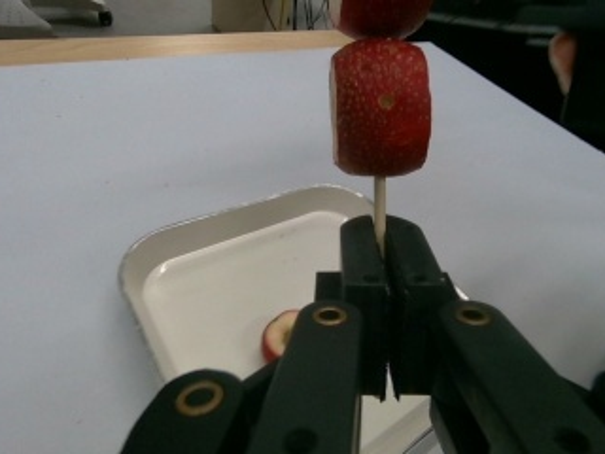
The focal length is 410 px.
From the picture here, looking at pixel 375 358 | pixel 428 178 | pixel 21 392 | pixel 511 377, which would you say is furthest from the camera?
pixel 428 178

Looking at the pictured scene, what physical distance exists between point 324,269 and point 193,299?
7.3cm

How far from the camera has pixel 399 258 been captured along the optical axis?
7.7cm

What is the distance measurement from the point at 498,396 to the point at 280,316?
0.147m

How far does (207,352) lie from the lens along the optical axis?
0.627 ft

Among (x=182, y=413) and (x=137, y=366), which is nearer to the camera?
(x=182, y=413)

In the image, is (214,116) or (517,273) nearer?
(517,273)

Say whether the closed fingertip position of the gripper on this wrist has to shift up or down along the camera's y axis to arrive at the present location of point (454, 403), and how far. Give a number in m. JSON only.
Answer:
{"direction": "down", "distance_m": 0.020}

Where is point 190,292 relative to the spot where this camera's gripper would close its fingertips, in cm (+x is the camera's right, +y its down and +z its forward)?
(-7.5, 2.6, 10.1)

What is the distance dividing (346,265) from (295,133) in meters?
0.275

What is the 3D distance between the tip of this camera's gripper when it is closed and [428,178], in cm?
23.3

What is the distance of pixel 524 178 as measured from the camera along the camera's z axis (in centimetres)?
35.1

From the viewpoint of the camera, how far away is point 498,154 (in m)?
0.376

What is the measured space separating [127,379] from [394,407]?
0.386ft

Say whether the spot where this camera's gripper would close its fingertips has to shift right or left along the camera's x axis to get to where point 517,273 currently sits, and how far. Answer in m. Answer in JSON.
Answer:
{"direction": "right", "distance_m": 0.125}

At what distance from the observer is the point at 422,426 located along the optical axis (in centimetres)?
17.8

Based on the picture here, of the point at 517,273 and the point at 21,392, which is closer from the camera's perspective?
the point at 21,392

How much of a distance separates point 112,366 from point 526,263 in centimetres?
25.5

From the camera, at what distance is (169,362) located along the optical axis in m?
0.183

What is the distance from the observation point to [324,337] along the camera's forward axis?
0.061 meters

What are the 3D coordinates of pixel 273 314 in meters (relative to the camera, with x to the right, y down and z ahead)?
(-0.015, 0.045, 0.211)

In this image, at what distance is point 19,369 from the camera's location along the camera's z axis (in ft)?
0.581

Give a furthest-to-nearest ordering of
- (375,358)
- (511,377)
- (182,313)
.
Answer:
(182,313) > (375,358) > (511,377)

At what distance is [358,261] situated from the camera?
0.078m

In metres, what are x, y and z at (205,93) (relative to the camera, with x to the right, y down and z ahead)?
(-0.083, -0.114, 0.359)

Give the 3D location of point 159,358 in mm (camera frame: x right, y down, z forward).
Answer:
(-59, 54, 174)

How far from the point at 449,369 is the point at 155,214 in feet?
0.722
